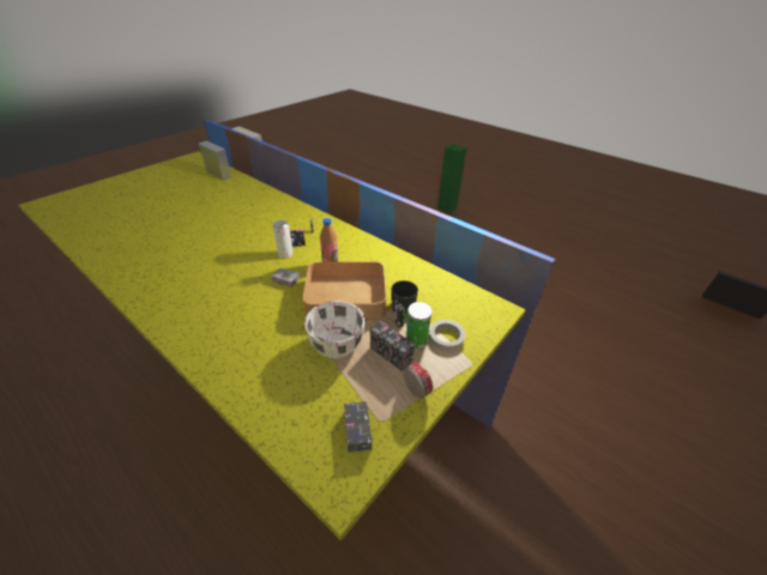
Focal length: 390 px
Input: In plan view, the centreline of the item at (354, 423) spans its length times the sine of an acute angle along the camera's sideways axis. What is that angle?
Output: 10°
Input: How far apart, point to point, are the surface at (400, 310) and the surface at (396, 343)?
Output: 5.2 in
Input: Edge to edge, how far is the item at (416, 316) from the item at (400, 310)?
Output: 1.3 in
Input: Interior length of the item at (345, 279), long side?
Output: 9.7 in
